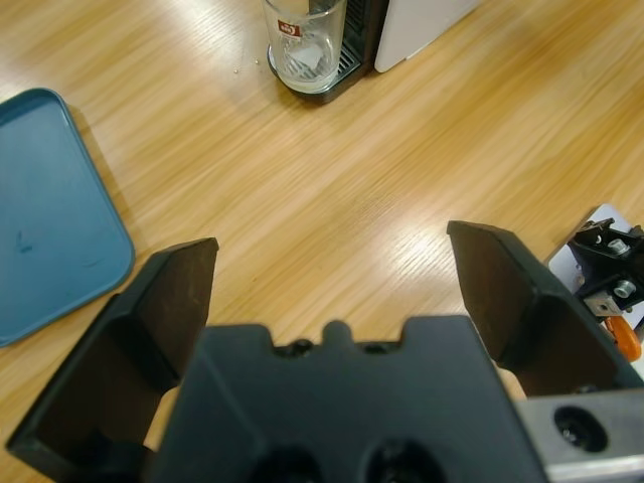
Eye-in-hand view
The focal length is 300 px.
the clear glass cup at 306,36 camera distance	23.7 cm
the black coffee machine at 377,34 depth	28.8 cm
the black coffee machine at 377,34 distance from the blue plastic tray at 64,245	36.8 cm
